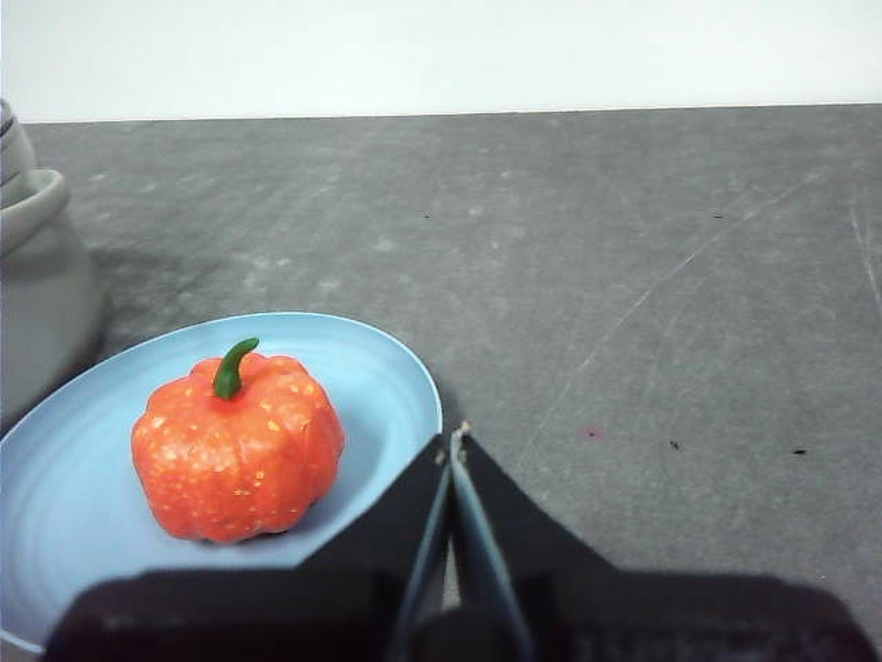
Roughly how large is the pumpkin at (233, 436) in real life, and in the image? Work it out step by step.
Actual size ≈ 7.9 cm
Edges: (204, 360), (271, 533)
Apparent size = √((271 - 204)² + (533 - 360)²) = 186 px
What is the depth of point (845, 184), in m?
0.489
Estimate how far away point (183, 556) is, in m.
0.251
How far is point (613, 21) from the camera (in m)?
0.654
